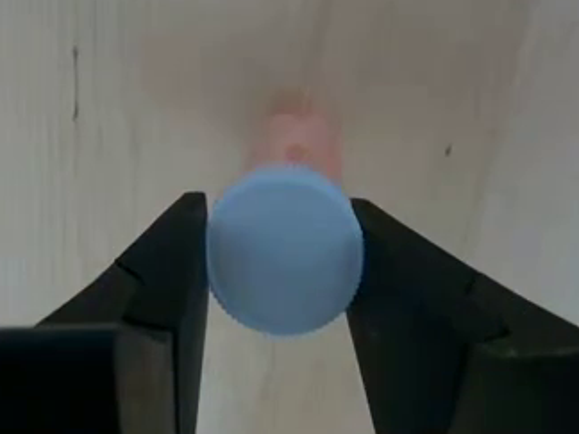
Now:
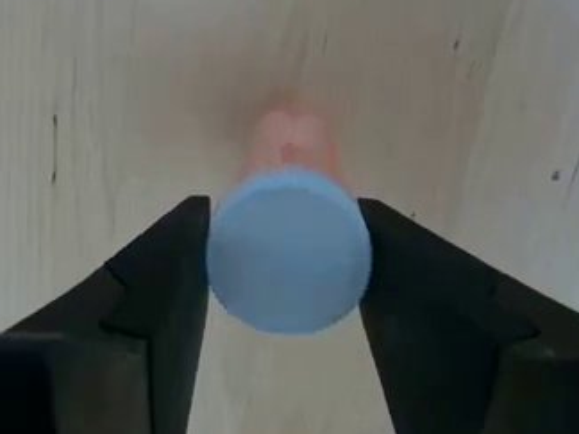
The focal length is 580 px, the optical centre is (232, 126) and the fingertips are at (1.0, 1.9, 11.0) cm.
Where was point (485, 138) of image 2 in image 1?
[528, 65]
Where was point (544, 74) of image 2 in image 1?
out of view
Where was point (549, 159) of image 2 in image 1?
out of view
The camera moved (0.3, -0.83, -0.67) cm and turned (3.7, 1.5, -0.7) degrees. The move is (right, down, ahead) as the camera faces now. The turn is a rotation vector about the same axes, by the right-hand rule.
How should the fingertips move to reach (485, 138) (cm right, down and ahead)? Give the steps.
Same point in image 1: (528, 65)
Lens distortion: small
With the camera's turn undone = (528, 65) rotated by (-3.7, -1.5, 0.7) degrees = (508, 107)
Shift in y = 107 - 138 = -31 px
Pixels from centre = 107 - 126 = -19 px
Depth = (focal length * move down - pixels from centre * move ahead) / shift = (580 * (-0.83) - (-19) * (-0.67)) / (-31) = (-481.4 - 12.73) / (-31) = -494.13 / (-31) = 15.9 cm
Right of the camera = (x - centre x) * depth / focal length = (485 - 232) * 15.9 / 580 = 6.9 cm
Down from the camera = (y - centre y) * depth / focal length = (138 - 126) * 15.9 / 580 = 0.3 cm
From the fingertips = (right, down, depth) - fingertips = (6.9, 0.3, 15.9) - (1.0, 1.9, 11.0) = (5.9, -1.6, 4.9) cm
Between the fingers? no
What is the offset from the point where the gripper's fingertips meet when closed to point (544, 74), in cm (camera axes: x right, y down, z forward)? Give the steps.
Same point in image 1: out of view, so can't triangulate
Depth by eye: about 14.5 cm
Right of the camera = (x - centre x) * depth / focal length = (544 - 232) * 14.5 / 580 = 7.8 cm
Down from the camera = (y - centre y) * depth / focal length = (74 - 126) * 14.5 / 580 = -1.3 cm
From the fingertips = (right, down, depth) - fingertips = (7.8, -1.3, 14.5) - (1.0, 1.9, 11.0) = (6.8, -3.2, 3.5) cm
Between the fingers? no
